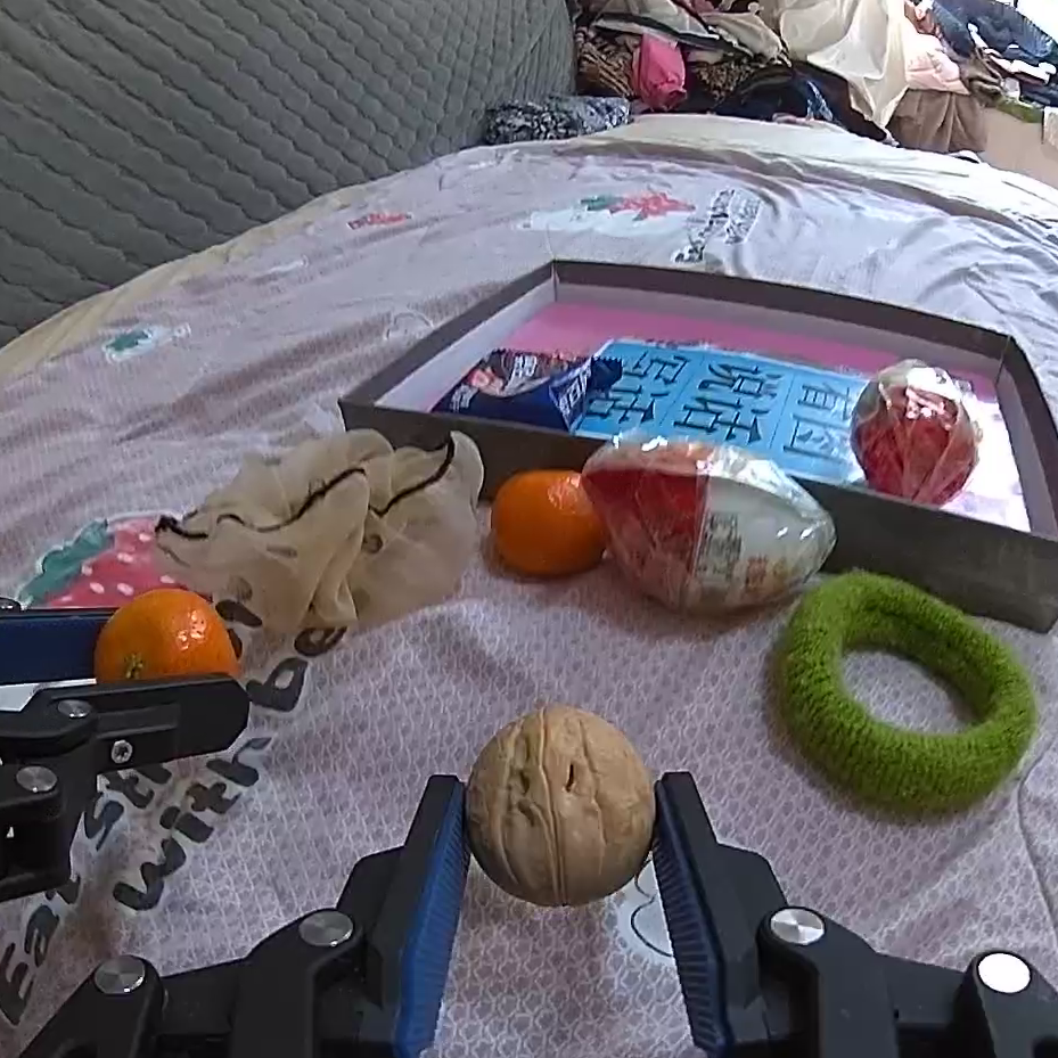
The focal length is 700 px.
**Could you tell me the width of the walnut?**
0.030 metres

